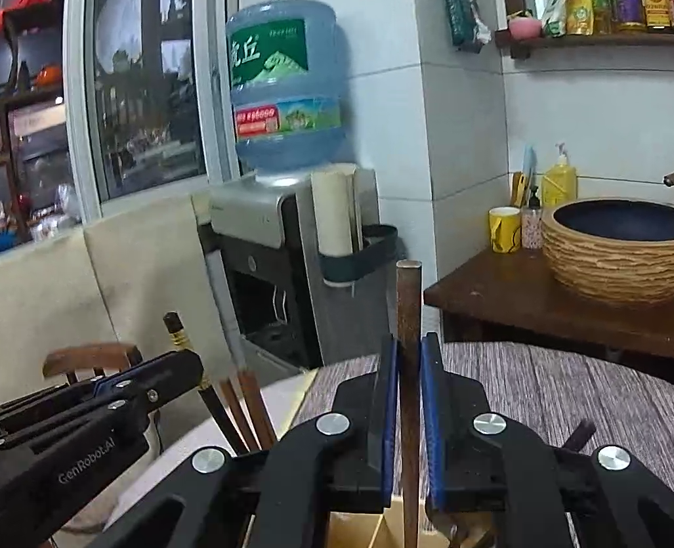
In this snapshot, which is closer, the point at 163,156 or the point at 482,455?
the point at 482,455

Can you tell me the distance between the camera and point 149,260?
0.927 metres

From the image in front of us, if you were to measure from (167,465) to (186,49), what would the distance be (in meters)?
0.994

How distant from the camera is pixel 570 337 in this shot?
2.047 feet

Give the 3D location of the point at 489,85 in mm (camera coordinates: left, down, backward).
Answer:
(-389, -496, -924)

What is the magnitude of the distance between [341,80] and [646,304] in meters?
0.804

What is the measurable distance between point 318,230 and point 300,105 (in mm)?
262

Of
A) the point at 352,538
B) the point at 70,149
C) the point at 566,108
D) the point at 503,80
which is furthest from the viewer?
the point at 503,80

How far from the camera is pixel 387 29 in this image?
757mm

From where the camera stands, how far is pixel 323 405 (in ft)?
1.782

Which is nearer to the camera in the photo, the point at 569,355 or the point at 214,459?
the point at 214,459

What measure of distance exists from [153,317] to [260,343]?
293mm

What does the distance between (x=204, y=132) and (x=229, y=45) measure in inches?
10.54

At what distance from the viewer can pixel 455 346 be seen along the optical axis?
625mm

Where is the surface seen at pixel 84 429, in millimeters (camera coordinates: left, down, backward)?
(73, 44, -92)

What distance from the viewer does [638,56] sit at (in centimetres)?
67.3

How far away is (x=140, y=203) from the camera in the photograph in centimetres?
92.3

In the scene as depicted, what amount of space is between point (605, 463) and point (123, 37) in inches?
45.89

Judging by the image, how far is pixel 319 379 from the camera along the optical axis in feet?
1.979

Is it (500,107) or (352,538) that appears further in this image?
(500,107)

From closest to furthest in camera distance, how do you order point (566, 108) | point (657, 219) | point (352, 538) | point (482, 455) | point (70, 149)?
point (482, 455)
point (352, 538)
point (657, 219)
point (70, 149)
point (566, 108)

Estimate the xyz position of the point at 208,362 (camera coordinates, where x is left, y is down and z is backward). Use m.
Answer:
(0.365, 0.248, -1.077)

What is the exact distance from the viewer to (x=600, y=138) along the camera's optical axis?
2.731 feet
